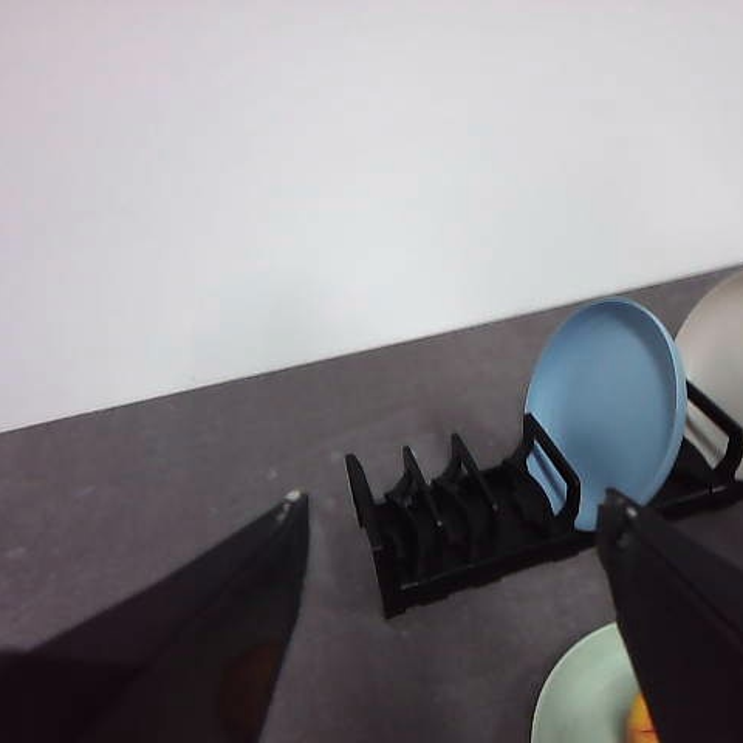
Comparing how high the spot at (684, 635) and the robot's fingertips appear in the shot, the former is lower.
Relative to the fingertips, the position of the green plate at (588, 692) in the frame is lower.
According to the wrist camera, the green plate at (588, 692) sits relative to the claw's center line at 31.1 centimeters down.
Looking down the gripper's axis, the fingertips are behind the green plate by 27.0 centimeters.
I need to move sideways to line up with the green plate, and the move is 9.4 centimeters to the right.
